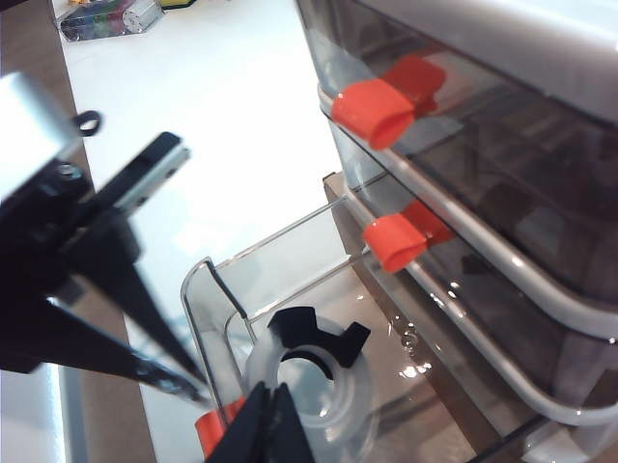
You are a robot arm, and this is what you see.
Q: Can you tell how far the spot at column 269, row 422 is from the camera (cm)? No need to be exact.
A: The depth is 9 cm.
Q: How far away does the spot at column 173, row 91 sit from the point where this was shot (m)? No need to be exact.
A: 0.62 m.
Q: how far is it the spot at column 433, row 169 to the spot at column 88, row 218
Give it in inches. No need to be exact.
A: Best guess: 6 in.
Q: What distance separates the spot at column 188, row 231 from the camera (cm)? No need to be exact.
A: Around 42 cm.
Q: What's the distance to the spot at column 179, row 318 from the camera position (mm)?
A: The spot at column 179, row 318 sits about 356 mm away.
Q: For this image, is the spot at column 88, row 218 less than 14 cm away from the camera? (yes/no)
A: no
